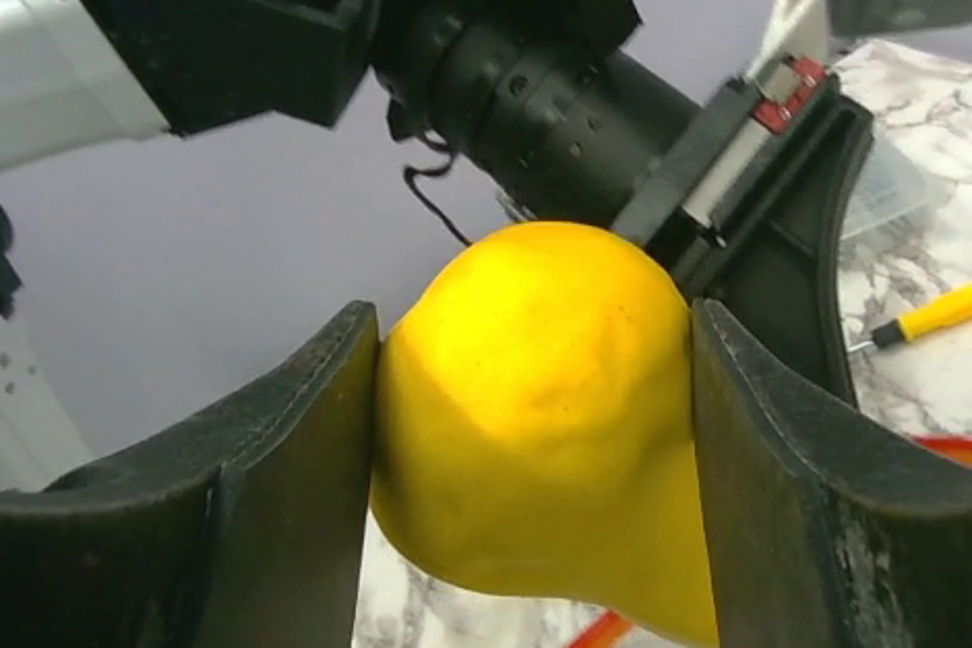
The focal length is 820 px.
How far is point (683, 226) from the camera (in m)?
0.21
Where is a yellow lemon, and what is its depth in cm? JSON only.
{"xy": [536, 456], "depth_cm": 11.7}
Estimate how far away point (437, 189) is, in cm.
79.6
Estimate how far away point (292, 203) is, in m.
0.76
